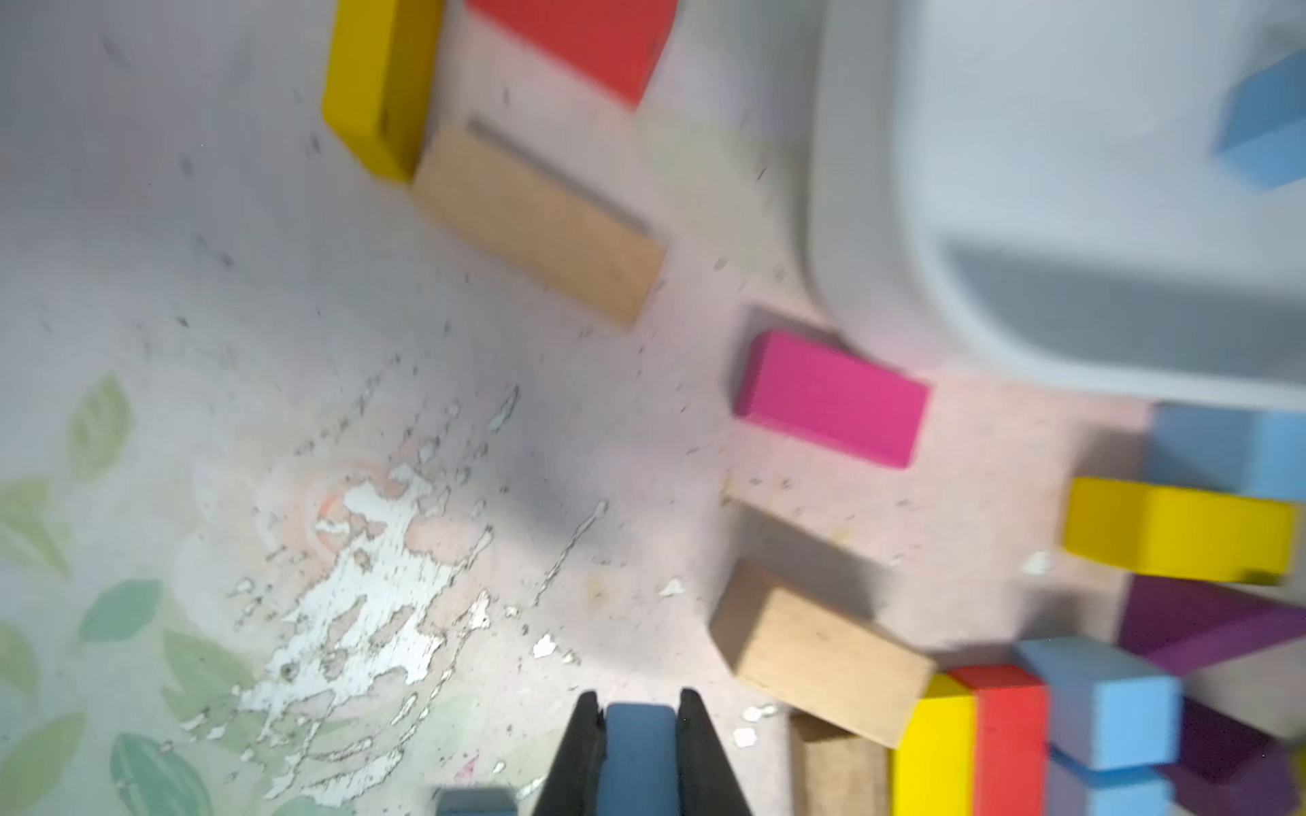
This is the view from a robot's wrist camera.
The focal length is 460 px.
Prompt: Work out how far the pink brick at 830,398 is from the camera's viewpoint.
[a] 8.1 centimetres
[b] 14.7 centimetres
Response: b

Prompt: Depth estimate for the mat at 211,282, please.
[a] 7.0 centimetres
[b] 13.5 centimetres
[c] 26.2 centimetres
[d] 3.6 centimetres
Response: b

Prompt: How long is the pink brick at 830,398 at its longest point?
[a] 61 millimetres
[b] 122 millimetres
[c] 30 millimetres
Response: a

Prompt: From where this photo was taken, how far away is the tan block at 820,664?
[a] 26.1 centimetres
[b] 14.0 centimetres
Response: b

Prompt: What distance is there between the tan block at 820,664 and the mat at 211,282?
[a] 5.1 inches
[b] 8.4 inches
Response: b

